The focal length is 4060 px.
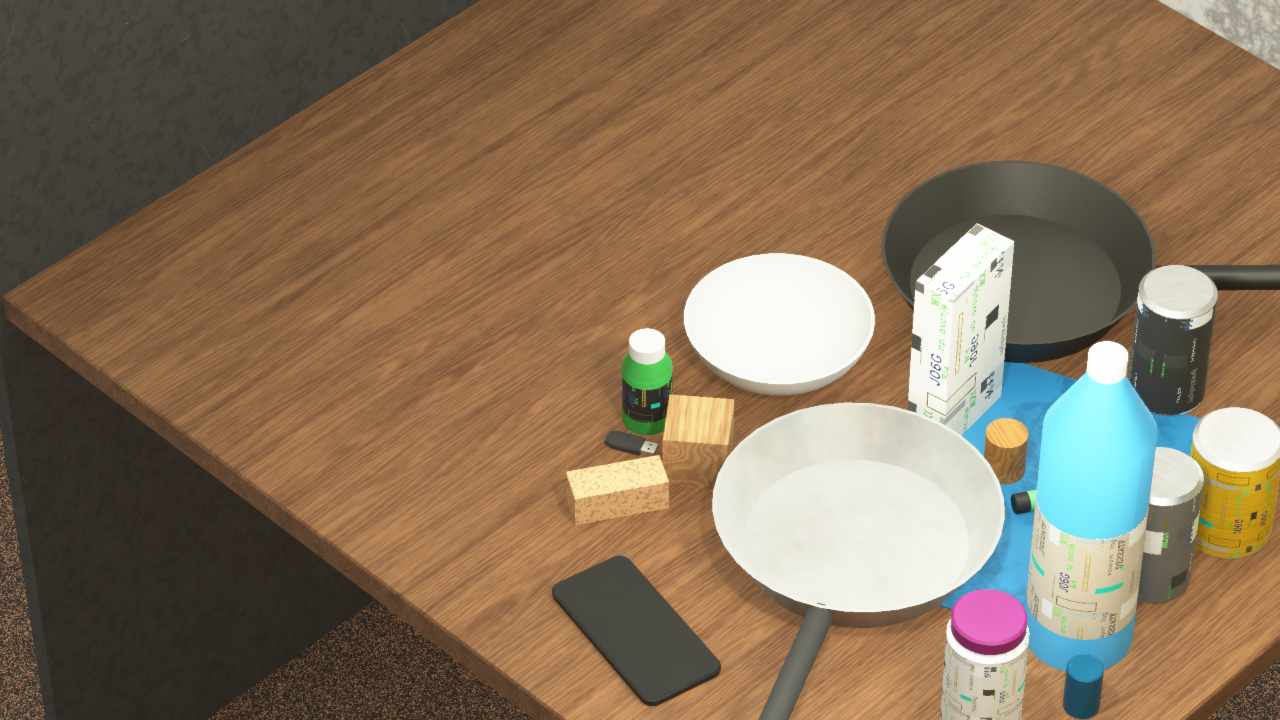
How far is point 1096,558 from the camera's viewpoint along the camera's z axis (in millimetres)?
3165

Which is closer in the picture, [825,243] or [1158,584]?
[1158,584]

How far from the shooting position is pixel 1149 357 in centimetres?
342.8

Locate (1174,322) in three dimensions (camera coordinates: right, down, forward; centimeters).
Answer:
(44.6, -3.1, 338.9)

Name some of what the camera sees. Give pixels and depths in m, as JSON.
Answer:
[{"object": "can", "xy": [1173, 339], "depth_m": 3.403}, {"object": "plug", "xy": [630, 443], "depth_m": 3.436}]

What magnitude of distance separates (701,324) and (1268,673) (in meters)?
0.97

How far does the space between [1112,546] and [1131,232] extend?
50.8 centimetres

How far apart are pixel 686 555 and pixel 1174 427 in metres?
0.44

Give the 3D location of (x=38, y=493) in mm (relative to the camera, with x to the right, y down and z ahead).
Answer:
(-557, 124, 3761)

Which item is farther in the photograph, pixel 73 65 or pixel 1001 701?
pixel 73 65

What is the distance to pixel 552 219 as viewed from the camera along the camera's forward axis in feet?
11.99

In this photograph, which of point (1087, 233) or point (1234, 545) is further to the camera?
point (1087, 233)

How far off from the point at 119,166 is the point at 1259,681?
134.3 cm

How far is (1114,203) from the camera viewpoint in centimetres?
360.9

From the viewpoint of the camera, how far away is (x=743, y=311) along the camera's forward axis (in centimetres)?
354.9

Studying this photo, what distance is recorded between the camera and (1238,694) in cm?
417.7

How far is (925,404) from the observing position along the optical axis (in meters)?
3.41

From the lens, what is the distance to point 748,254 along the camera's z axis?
11.877 ft
